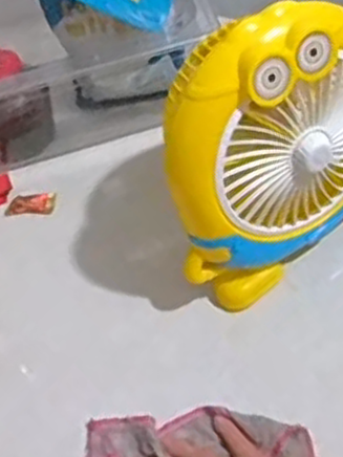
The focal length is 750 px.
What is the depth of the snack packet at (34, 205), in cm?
86.1
